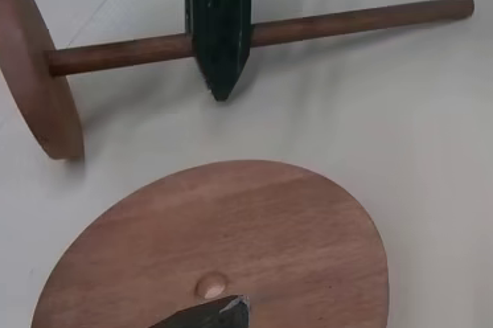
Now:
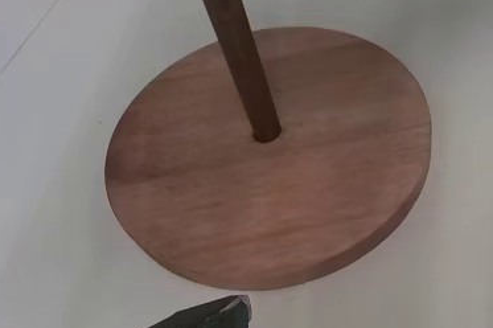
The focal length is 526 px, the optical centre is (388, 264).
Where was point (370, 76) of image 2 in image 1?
[323, 214]
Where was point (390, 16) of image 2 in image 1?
[346, 140]
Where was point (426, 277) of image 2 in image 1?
out of view
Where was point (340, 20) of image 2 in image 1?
[293, 146]
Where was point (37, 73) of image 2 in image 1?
out of view
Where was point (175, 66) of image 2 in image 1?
[115, 208]
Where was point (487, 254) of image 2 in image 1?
out of view
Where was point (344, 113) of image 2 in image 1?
[295, 259]
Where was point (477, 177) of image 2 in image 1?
[442, 327]
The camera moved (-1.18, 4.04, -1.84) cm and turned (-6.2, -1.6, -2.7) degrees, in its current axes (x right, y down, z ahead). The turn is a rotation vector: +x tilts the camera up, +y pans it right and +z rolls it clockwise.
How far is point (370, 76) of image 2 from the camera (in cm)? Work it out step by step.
Same point in image 1: (323, 214)
Lens distortion: small
Corrected for the turn = (323, 214) rotated by (6.2, 1.6, 2.7) degrees = (341, 153)
Shift in y = 153 − 76 = 77 px
Pixels from centre = 153 − 264 = -111 px
Depth = (focal length × move down − pixels from centre × move ahead) / shift = (526 × 4.04 − (-111) × (-1.84)) / 77 = (2125.04 − 204.24) / 77 = 1920.8 / 77 = 24.9 cm
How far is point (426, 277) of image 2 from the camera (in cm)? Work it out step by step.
Same point in image 1: out of view, so can't triangulate
Estimated depth ≈ 20.2 cm
